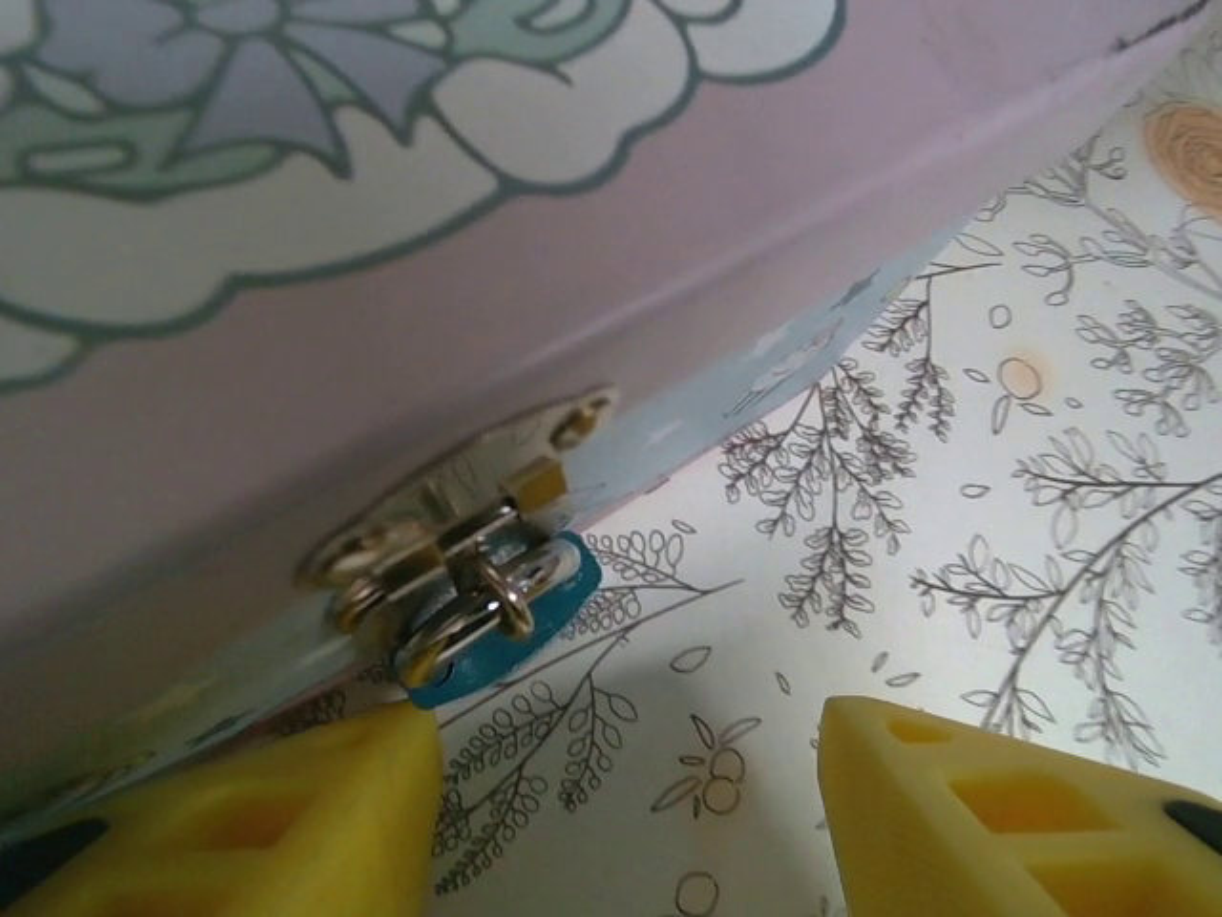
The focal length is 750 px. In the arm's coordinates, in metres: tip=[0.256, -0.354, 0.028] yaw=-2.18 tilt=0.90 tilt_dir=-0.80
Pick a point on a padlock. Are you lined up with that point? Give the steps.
Padlock: pixel (493, 614)
Spot straight below the gripper: (614, 738)
Gap right in the picture ≈ -0.019 m
Gap up in the picture ≈ 0.010 m
Picture right, in the arm's axes = (cos(yaw), sin(yaw)) = (cos(-2.18), sin(-2.18)) = (-0.572, -0.820)
Picture up, in the arm's axes = (-sin(yaw), cos(yaw)) = (0.820, -0.572)
Move = gap right · picture right + gap up · picture up = -0.019 · (-0.572, -0.820) + 0.010 · (0.820, -0.572) = (0.019, 0.010) m
Goal = tip + move = (0.256, -0.354) + (0.019, 0.010) = (0.275, -0.344) m
Distance to move = √(0.019² + 0.010²) = 0.021 m
Lined up (within 0.02 m)? 0.021 ≥ 0.02, so no
